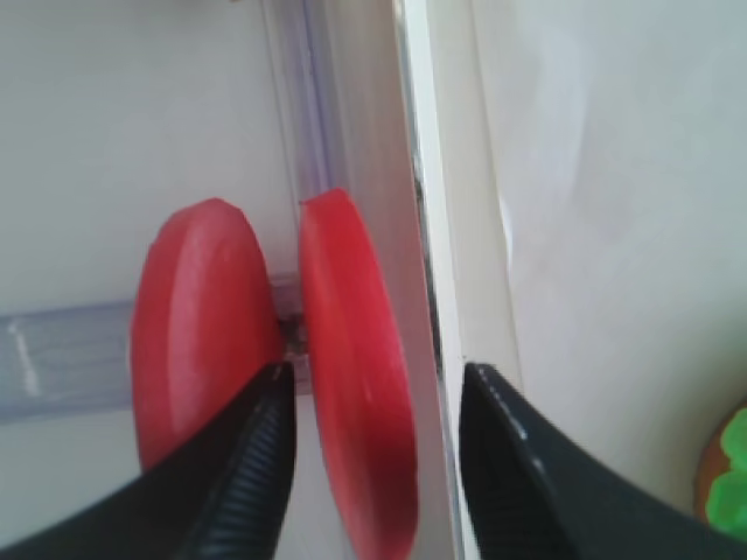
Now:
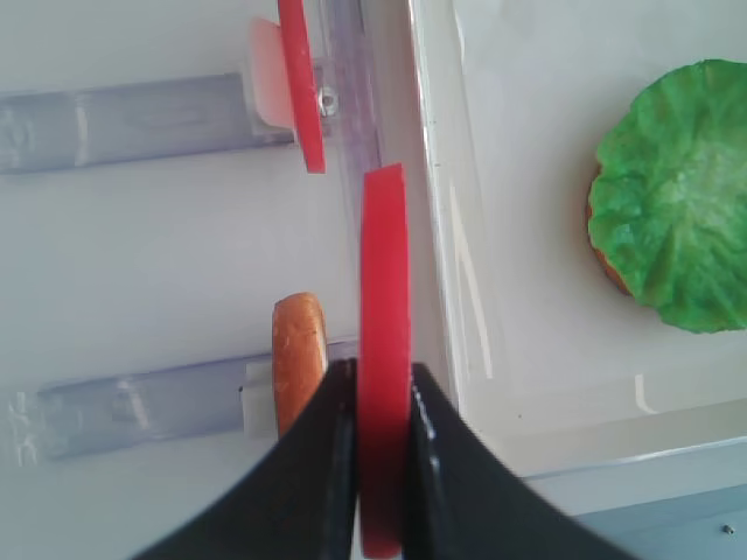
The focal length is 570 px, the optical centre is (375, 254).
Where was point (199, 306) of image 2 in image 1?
out of view
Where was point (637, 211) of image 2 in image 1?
out of view
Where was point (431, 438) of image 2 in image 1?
on the gripper
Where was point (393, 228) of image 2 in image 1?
moved
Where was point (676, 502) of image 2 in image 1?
out of view
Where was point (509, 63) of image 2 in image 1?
[586, 271]
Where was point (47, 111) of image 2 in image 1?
out of view
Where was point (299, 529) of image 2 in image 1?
on the gripper
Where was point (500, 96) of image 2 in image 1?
[569, 319]
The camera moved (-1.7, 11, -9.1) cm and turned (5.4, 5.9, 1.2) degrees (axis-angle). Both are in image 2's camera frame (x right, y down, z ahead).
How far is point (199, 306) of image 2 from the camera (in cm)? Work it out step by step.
In image 1: out of view, so can't triangulate
Depth by eye ≈ 26.0 cm
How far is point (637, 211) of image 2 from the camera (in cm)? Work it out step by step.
In image 1: out of view, so can't triangulate
Depth by eye ≈ 25.9 cm
